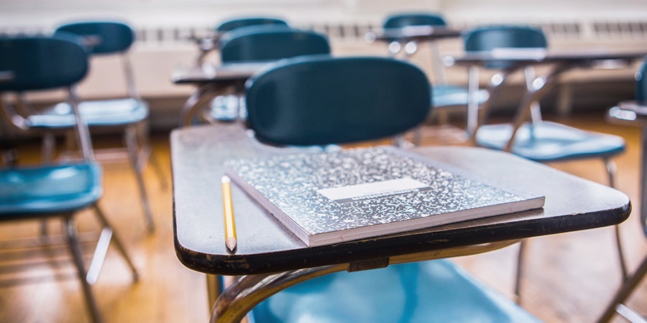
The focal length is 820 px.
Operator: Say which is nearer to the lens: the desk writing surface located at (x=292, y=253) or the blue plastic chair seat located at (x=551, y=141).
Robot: The desk writing surface
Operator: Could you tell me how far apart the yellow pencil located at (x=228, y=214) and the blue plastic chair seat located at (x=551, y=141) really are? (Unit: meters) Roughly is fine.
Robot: 1.3 m
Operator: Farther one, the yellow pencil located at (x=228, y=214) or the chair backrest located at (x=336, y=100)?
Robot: The chair backrest
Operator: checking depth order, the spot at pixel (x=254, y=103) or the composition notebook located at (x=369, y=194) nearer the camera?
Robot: The composition notebook located at (x=369, y=194)
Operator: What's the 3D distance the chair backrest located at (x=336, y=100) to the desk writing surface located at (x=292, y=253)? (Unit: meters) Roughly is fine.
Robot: 0.6 m
